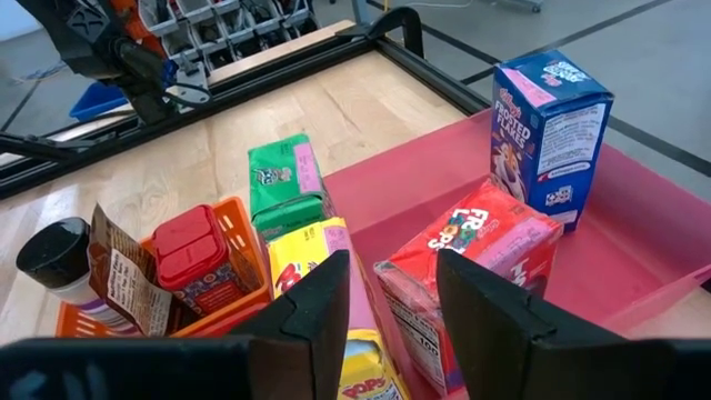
Depth estimate for the red box at pixel (481,227), please. (Unit: millimetres)
153 millimeters.
When you look at this picture and think about how far things are from the camera, which would you say is nearer, the point at (183,198) or the red tray at pixel (622,277)?
The red tray at pixel (622,277).
Which of these two is further from the camera: the point at (690,68), the point at (542,113)?
The point at (690,68).
With the point at (473,358) as zero, what's the depth of the point at (633,139)? (Unit: millimetres)
1310 millimeters.
